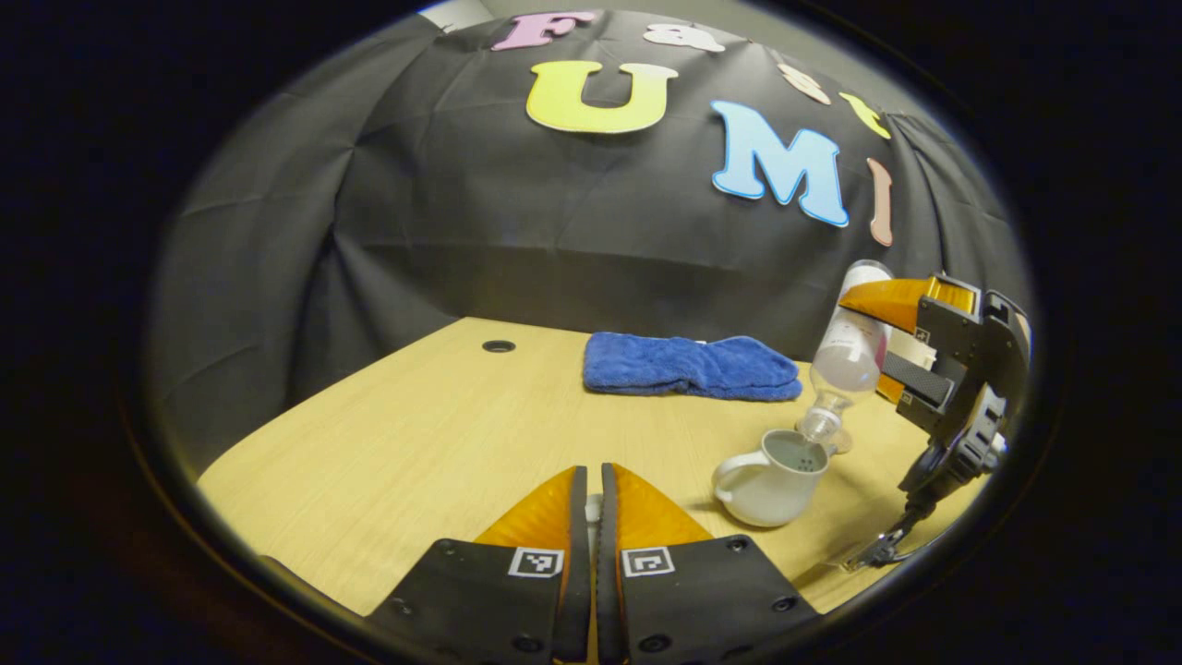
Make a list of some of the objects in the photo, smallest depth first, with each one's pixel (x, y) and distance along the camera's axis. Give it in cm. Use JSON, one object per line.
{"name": "white mug", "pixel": [770, 485], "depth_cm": 15.1}
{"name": "blue towel", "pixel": [741, 368], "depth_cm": 43.1}

